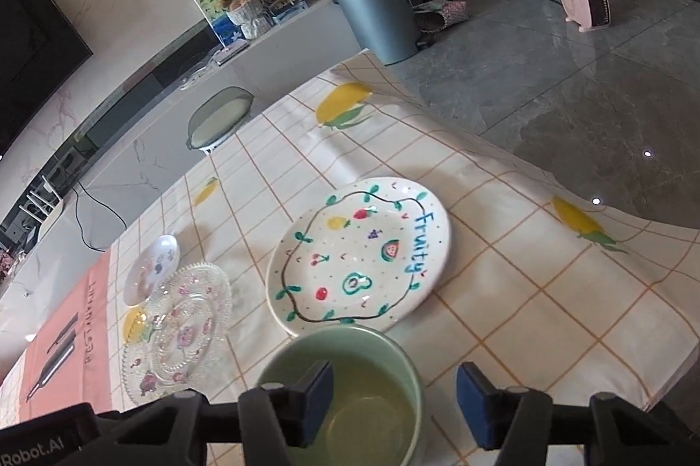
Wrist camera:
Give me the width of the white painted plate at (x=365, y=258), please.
0.141 m
